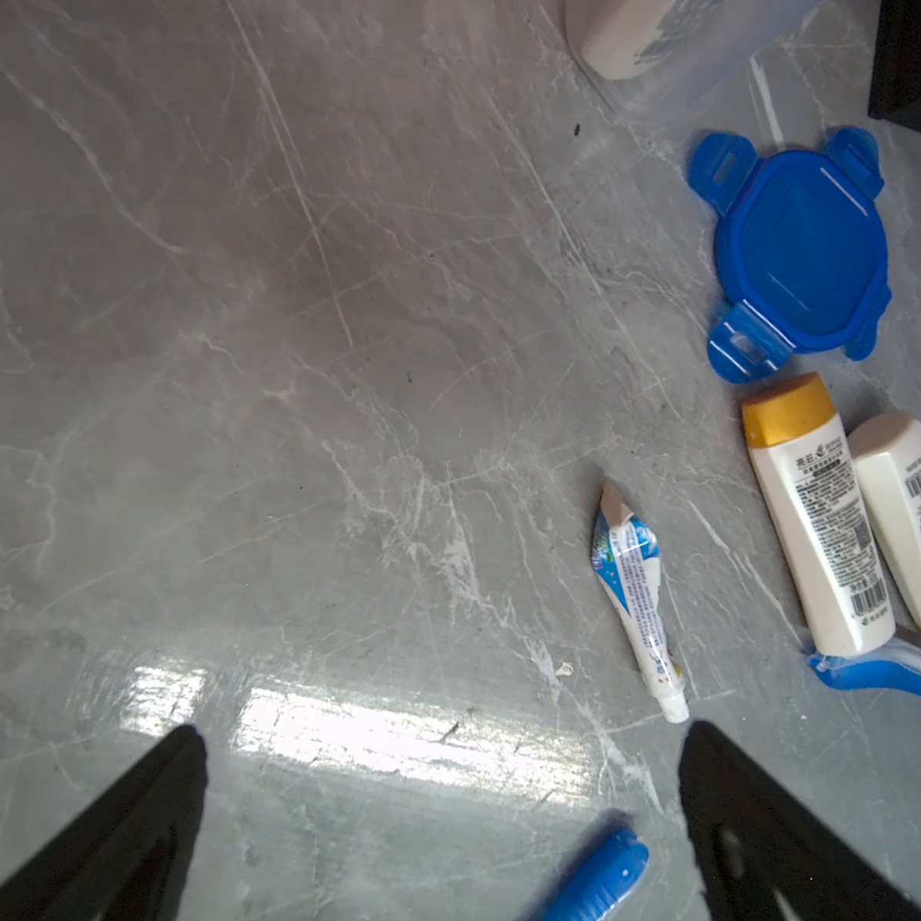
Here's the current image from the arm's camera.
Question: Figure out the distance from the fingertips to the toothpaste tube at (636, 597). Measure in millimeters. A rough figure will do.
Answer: 142 mm.

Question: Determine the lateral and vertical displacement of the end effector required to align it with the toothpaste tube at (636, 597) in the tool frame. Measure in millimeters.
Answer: Right 78 mm, down 56 mm.

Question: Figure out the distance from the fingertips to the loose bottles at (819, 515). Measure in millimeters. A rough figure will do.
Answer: 210 mm.

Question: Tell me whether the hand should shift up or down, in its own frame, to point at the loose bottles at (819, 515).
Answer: Down.

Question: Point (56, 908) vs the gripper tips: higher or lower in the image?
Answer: Lower.

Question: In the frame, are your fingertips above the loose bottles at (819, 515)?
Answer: No.

